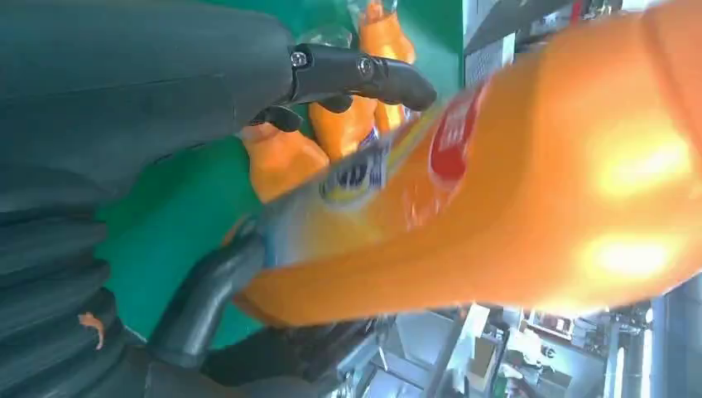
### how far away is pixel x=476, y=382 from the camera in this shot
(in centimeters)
185.0 centimeters

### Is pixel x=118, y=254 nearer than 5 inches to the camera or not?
No

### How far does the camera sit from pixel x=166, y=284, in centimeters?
27.9 centimeters

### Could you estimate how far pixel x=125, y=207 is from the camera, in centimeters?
24.2 centimeters

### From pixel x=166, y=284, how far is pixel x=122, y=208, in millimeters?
72 millimeters

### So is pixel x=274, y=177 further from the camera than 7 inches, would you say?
Yes

